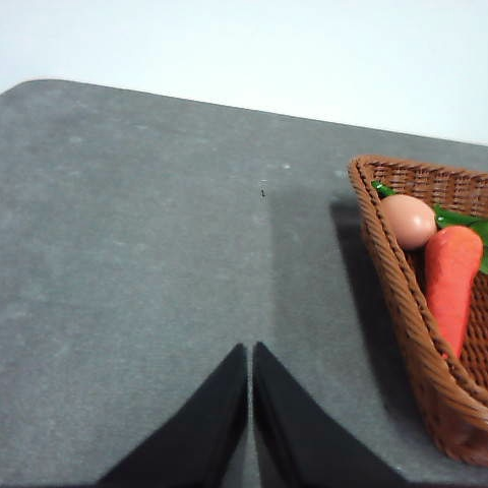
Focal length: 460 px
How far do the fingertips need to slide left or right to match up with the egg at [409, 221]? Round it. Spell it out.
Right thirteen centimetres
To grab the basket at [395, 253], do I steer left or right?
Right
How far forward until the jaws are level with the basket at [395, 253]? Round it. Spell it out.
Sixteen centimetres
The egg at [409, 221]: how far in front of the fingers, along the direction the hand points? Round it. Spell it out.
Twenty-five centimetres
